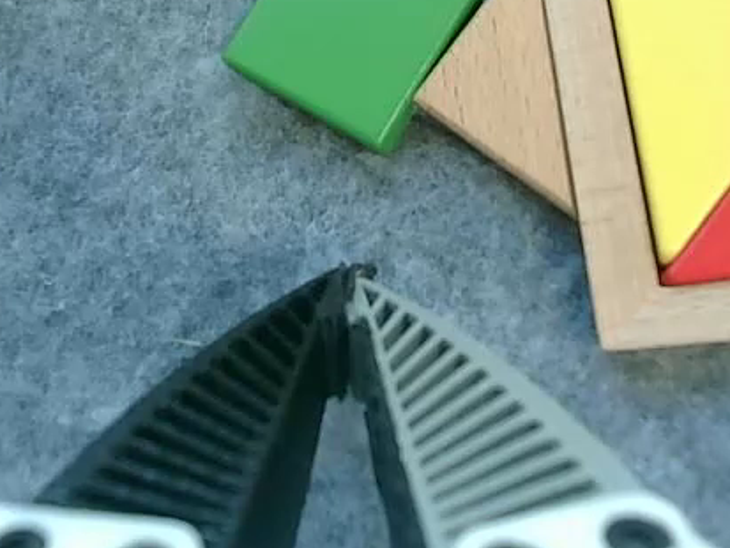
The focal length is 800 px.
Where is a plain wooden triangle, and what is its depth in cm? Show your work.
Location: (506, 83)
Edges: (416, 100), (554, 79)
Size in pixels = sqrt((554 - 416)^2 + (100 - 79)^2) = 140 px
Actual size: about 2.4 cm
Depth = focal length * actual size / size in pixels = 800 * 2.4 / 140 = 13.7 cm
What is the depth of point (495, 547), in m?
0.075
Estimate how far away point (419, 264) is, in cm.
14.6
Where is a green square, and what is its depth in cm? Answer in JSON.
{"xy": [356, 27], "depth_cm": 14.5}
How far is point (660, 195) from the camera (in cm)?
12.6
